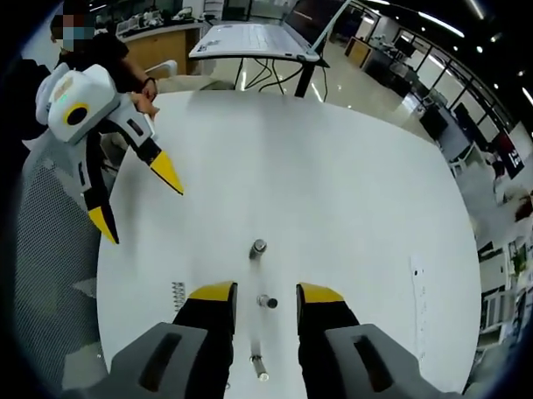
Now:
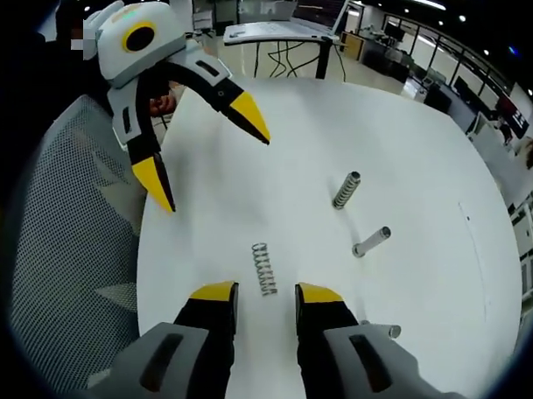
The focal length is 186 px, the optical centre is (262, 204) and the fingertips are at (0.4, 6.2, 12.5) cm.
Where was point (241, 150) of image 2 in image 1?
[188, 177]
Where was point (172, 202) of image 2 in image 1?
[117, 237]
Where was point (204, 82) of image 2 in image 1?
[132, 142]
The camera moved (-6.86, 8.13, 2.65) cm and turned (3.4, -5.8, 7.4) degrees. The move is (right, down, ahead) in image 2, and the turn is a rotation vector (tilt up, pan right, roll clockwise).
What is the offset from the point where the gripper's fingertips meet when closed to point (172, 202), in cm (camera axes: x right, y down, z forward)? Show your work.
Same point in image 1: (117, 237)
Lens distortion: too large to triangulate
Depth ~ 14.0 cm
Right of the camera ~ -7.3 cm
Down from the camera ~ -0.1 cm
From the fingertips = (right, down, depth) - fingertips = (-7.3, -0.1, 14.0) - (0.4, 6.2, 12.5) = (-7.7, -6.3, 1.5) cm
If I closed now, would that point be between the fingertips? no
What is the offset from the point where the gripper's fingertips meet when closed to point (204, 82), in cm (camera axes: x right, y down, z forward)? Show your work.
Same point in image 1: (132, 142)
Lens distortion: too large to triangulate
Depth ~ 13.1 cm
Right of the camera ~ -5.0 cm
Down from the camera ~ -10.6 cm
From the fingertips = (right, down, depth) - fingertips = (-5.0, -10.6, 13.1) - (0.4, 6.2, 12.5) = (-5.4, -16.8, 0.6) cm
If I closed now, would that point be between the fingertips? no
